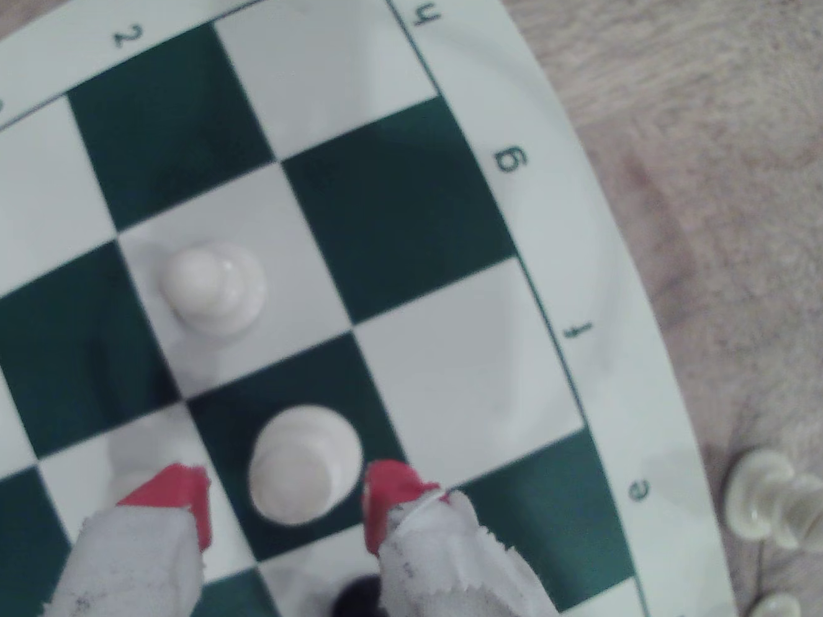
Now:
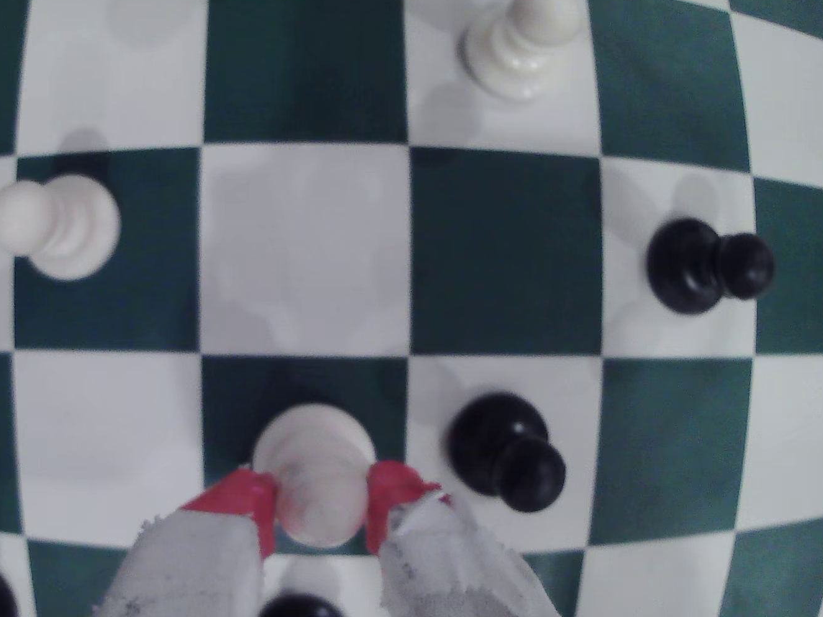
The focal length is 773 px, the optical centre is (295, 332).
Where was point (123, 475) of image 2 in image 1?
out of view
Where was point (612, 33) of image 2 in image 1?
[225, 442]
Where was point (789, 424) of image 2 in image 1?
out of view
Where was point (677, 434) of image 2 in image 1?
out of view
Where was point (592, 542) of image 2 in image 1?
out of view
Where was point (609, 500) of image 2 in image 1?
out of view
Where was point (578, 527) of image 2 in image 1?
out of view
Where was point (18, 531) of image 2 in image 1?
out of view
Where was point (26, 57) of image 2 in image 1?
out of view
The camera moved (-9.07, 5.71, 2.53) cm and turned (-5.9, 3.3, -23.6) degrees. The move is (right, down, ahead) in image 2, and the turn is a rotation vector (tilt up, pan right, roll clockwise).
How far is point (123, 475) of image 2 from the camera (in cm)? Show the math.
In image 1: out of view, so can't triangulate
Estimated depth ≈ 13.9 cm
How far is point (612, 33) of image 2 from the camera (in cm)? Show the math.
In image 1: (225, 442)
Lens distortion: too large to triangulate
Estimated depth ≈ 13.0 cm
